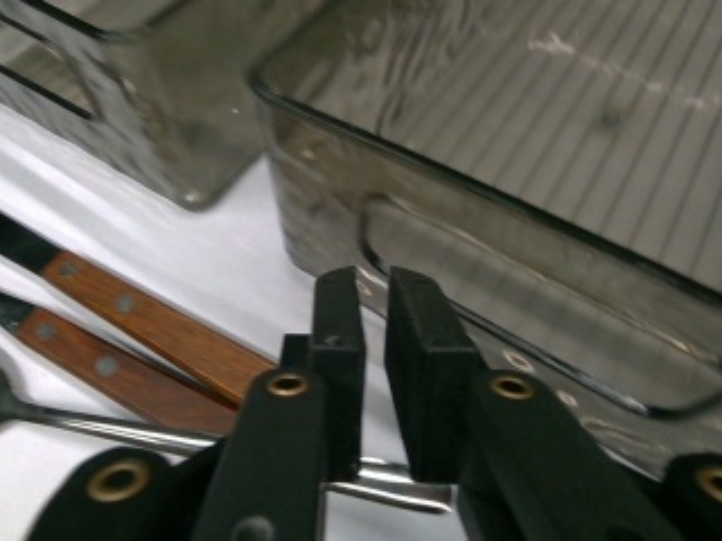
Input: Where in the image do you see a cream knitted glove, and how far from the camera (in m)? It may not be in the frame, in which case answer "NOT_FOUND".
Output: NOT_FOUND
Input: Please tell me the depth of the spot at (481,190) as seen from the camera. (Unit: m) Reply in plain English.
Output: The distance from the camera to the spot at (481,190) comes out to 0.095 m.
